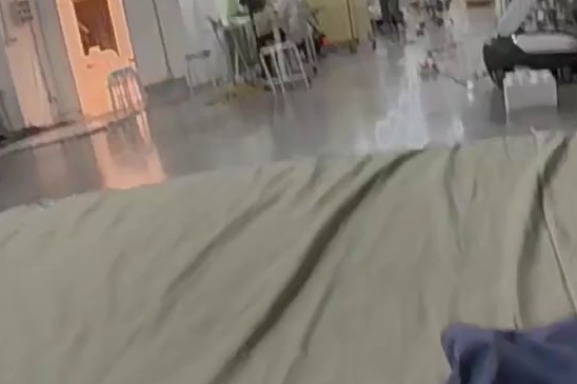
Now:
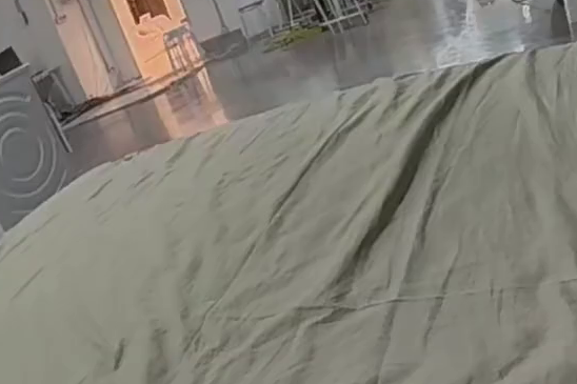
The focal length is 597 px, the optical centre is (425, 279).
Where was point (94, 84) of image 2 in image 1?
[33, 112]
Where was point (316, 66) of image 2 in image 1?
[254, 124]
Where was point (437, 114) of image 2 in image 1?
[347, 205]
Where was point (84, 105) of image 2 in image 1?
[21, 132]
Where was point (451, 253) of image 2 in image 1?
[332, 366]
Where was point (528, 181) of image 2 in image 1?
[424, 292]
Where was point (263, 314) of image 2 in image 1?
out of view
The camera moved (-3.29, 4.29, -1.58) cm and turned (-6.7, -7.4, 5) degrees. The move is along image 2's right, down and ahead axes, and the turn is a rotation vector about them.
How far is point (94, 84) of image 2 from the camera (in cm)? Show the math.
Same point in image 1: (33, 112)
Lens distortion: too large to triangulate
Depth: about 677.1 cm
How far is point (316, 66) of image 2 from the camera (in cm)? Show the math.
Same point in image 1: (254, 124)
Lens distortion: too large to triangulate
Depth: about 442.2 cm
